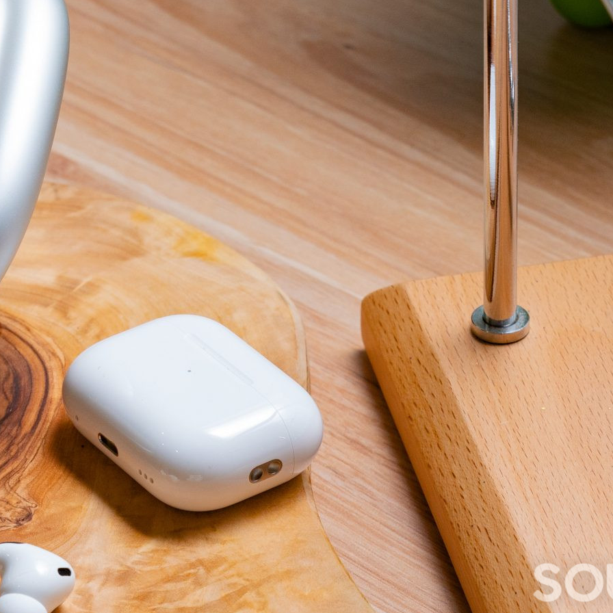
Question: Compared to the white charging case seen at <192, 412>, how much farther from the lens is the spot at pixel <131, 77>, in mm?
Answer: 185

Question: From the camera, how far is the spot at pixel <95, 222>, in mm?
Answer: 643

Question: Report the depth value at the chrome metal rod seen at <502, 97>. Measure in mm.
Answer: 570

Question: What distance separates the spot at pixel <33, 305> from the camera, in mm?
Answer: 619

